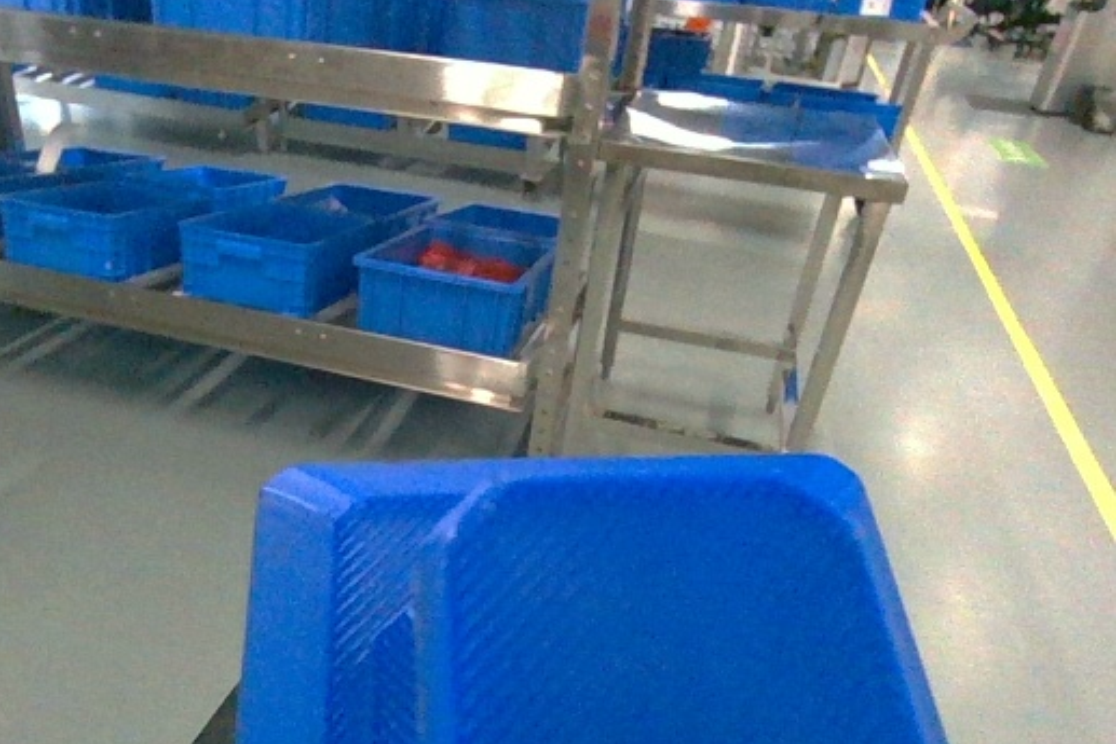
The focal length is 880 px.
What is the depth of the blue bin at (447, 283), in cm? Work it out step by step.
True span: about 39.5 cm
Opposite edges: (360, 266), (542, 302)
Span in the image = sqrt((542 - 360)^2 + (302 - 266)^2) = 186 px
Depth = focal length * true span / span in the image = 880 * 39.5 / 186 = 186.9 cm
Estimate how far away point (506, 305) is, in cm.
176.1
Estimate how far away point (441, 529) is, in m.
0.062
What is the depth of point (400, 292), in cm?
181.7
